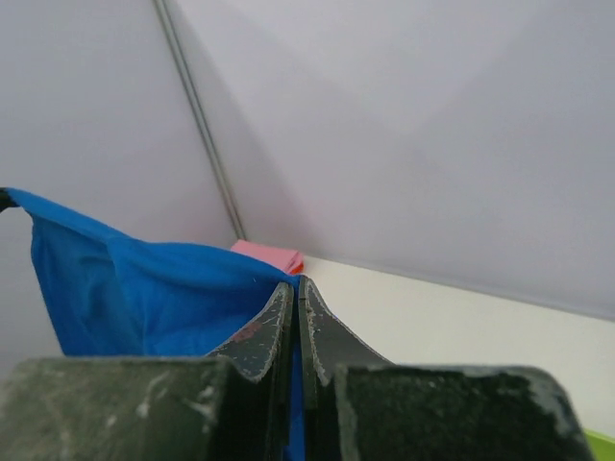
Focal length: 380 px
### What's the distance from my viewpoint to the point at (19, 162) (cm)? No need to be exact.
79 centimetres

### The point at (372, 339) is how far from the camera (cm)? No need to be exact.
88 centimetres

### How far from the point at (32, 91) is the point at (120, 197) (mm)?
300 millimetres

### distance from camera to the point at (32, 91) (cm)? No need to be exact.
79 centimetres

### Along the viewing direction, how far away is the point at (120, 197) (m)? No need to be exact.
0.99 metres

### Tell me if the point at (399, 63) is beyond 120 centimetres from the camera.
no

